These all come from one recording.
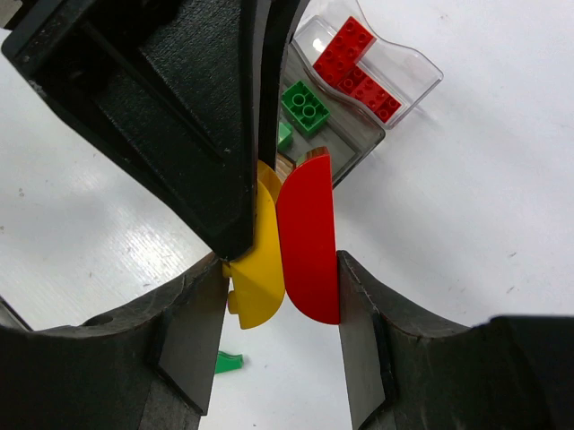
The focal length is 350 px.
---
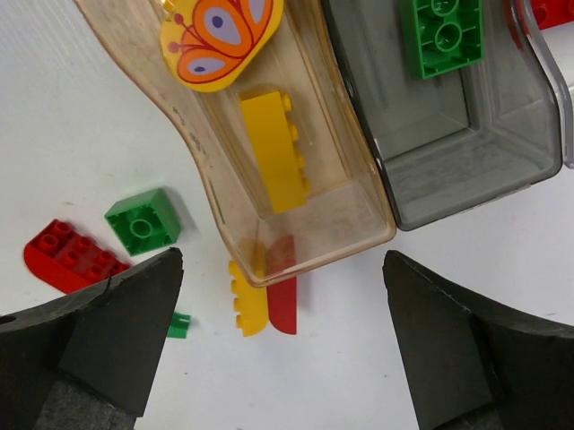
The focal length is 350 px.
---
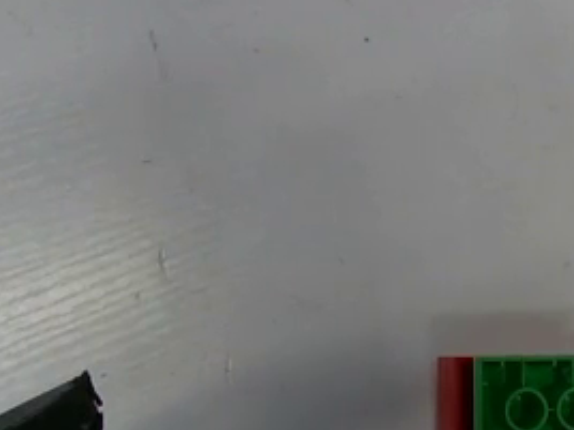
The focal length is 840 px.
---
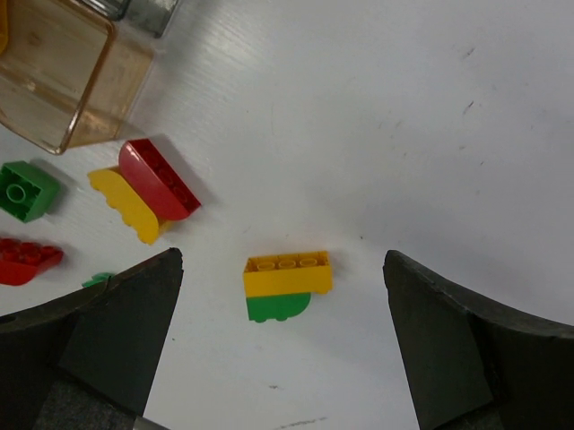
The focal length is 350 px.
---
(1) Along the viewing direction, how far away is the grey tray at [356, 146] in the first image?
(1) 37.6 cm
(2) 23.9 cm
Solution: 1
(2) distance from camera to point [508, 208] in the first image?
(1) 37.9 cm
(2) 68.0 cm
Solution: 1
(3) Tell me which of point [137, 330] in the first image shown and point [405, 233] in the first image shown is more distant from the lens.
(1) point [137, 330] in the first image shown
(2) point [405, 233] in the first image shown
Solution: 2
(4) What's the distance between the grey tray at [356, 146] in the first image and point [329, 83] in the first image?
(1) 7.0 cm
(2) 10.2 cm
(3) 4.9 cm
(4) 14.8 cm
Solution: 1
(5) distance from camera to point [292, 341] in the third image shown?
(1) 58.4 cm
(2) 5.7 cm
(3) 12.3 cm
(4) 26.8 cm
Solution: 4
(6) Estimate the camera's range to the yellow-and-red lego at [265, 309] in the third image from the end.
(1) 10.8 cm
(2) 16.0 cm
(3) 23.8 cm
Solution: 3
